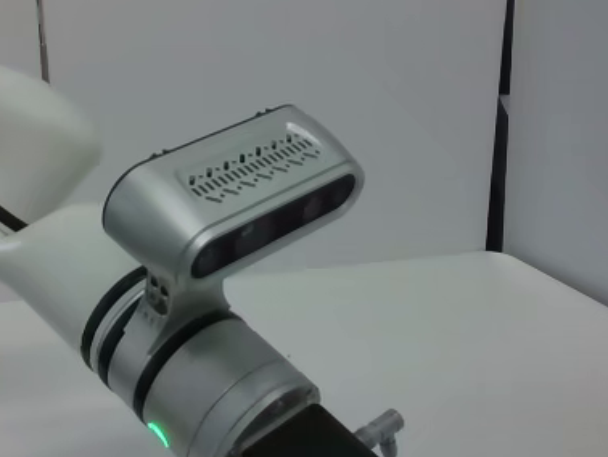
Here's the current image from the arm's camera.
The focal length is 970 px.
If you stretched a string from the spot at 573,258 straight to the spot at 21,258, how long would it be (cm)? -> ~56.2 centimeters
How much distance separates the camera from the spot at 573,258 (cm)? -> ~86.2 centimeters
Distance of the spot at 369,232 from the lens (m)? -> ~0.901 meters
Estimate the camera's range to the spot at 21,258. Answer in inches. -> ~17.0 inches
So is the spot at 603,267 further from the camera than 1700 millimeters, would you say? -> no
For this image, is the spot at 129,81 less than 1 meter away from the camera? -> yes
